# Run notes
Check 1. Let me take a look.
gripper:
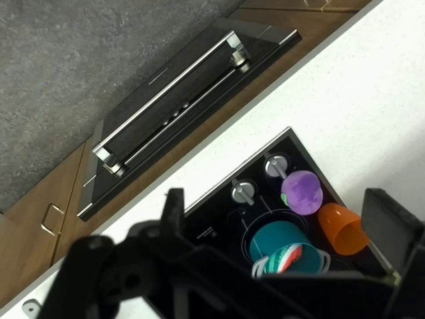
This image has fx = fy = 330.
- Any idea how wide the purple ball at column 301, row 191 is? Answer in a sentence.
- Edge to edge, the purple ball at column 301, row 191 spans 7.0 centimeters.
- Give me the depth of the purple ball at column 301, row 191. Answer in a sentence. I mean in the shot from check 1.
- The purple ball at column 301, row 191 has a depth from the camera of 54.2 centimeters.
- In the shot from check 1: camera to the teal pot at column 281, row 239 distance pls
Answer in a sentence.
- Seen from the camera, the teal pot at column 281, row 239 lies at a depth of 57.1 centimeters.
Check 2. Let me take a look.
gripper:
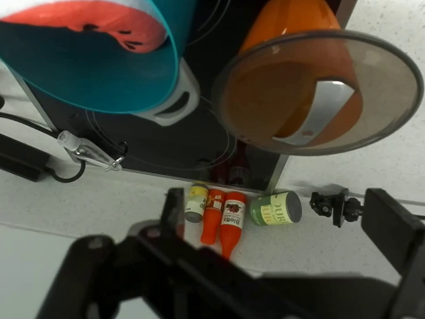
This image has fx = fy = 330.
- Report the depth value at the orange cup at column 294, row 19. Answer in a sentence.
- The camera sees the orange cup at column 294, row 19 at a depth of 17.2 centimeters.
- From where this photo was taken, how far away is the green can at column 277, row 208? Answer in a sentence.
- In camera coordinates, the green can at column 277, row 208 has a depth of 43.8 centimeters.
